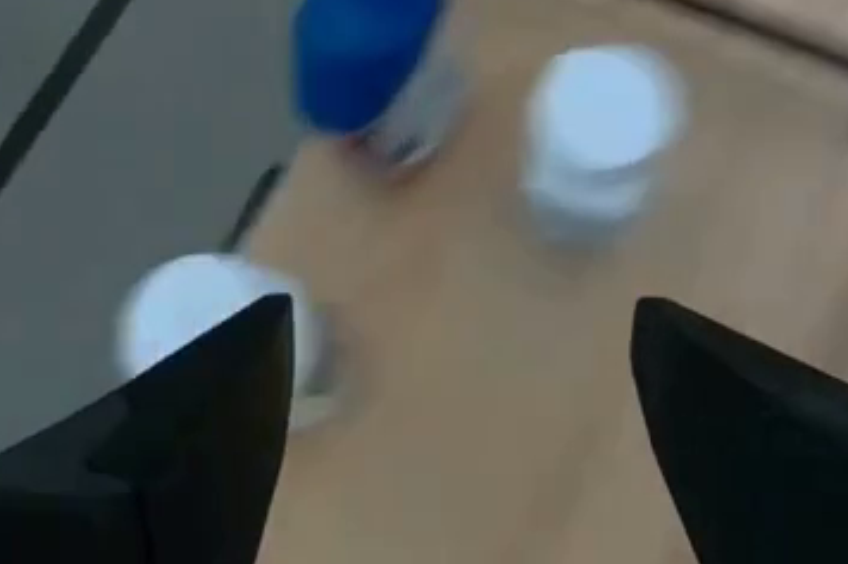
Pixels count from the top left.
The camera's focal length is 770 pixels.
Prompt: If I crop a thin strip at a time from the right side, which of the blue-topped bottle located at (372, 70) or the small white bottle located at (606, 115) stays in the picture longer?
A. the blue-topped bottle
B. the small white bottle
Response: A. the blue-topped bottle

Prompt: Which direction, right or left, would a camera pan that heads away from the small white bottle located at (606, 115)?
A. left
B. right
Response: A. left

